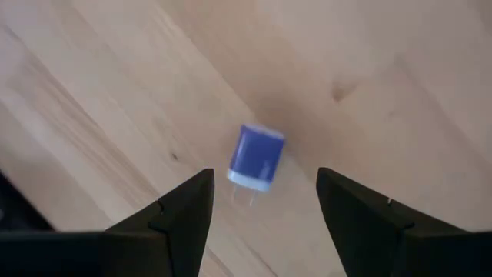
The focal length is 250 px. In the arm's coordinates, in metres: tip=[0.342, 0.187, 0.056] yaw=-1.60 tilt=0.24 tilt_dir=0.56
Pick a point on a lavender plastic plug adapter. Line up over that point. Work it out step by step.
Lavender plastic plug adapter: pixel (257, 157)
Where the gripper would land: (272, 159)
Gap right in the image ≈ -0.008 m
Gap up in the image ≈ 0.002 m
Image right, in the arm's axes = (cos(yaw), sin(yaw)) = (cos(-1.60), sin(-1.60)) = (-0.029, -1.000)
Image up, in the arm's axes = (-sin(yaw), cos(yaw)) = (1.000, -0.029)
Move = gap right × image right + gap up × image up = -0.008 × (-0.029, -1.000) + 0.002 × (1.000, -0.029) = (0.002, 0.008) m
Target = tip + move = (0.342, 0.187) + (0.002, 0.008) = (0.344, 0.195) m
Distance to move = √(0.002² + 0.008²) = 0.008 m
Lined up to begin with (within 0.02 m)? 0.008 < 0.02, so yes
